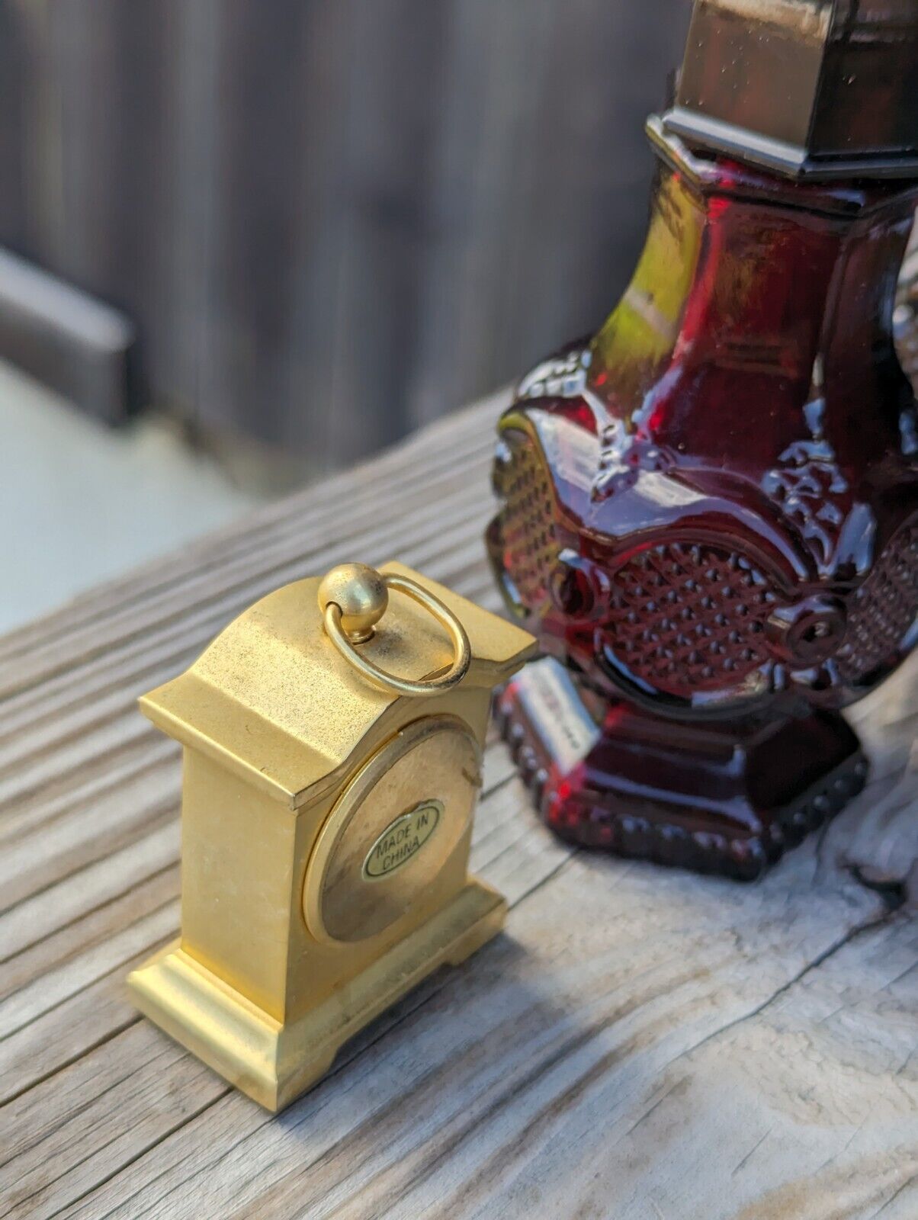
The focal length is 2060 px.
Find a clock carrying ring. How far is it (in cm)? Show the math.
Location: (367, 608)
Edges: (322, 579), (462, 679)
Size in pixels = √((462 - 322)² + (679 - 579)²) = 172 px
Physical size ≈ 1.9 cm
Distance = focal length × physical size / size in pixels = 2060 × 1.9 / 172 = 22.8 cm
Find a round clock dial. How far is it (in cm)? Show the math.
Location: (391, 831)
Edges: (320, 939), (462, 723)
Size in pixels = √((462 - 320)² + (939 - 723)²) = 258 px
Physical size ≈ 2.9 cm
Distance = focal length × physical size / size in pixels = 2060 × 2.9 / 258 = 23.2 cm
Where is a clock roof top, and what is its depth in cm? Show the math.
Location: (312, 687)
Edges: (155, 723), (525, 632)
Size in pixels = √((525 - 155)² + (723 - 632)²) = 381 px
Physical size ≈ 4.2 cm
Distance = focal length × physical size / size in pixels = 2060 × 4.2 / 381 = 22.7 cm
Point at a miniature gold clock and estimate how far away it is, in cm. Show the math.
Location: (326, 820)
Edges: (245, 1091), (399, 567)
Size in pixels = √((399 - 245)² + (1091 - 567)²) = 546 px
Physical size ≈ 6.1 cm
Distance = focal length × physical size / size in pixels = 2060 × 6.1 / 546 = 23.0 cm
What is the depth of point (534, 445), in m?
0.262
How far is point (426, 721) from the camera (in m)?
0.231
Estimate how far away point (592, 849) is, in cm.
27.7
